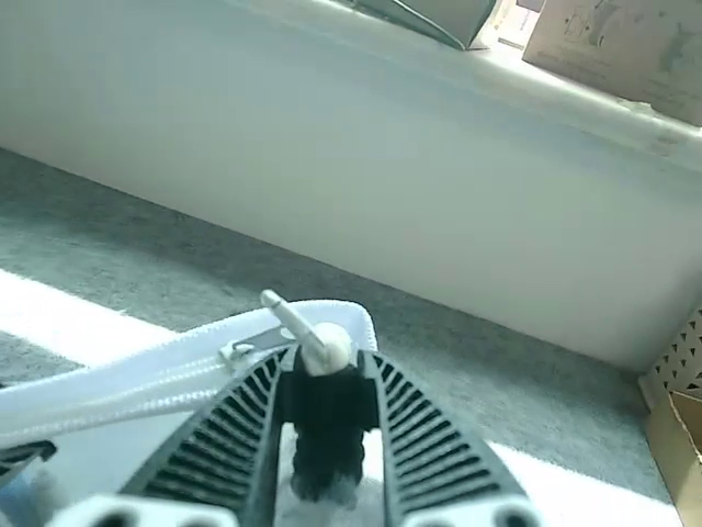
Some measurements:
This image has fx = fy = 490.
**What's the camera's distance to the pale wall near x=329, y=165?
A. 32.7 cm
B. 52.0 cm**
B. 52.0 cm

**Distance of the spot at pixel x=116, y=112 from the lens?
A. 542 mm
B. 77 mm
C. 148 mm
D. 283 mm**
A. 542 mm

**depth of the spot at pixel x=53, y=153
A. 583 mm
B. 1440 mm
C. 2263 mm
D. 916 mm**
A. 583 mm

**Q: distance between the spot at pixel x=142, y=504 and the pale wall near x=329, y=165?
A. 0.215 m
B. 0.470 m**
B. 0.470 m

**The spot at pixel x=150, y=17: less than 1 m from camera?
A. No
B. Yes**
B. Yes

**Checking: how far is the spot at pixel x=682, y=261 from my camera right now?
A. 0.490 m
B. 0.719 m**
A. 0.490 m

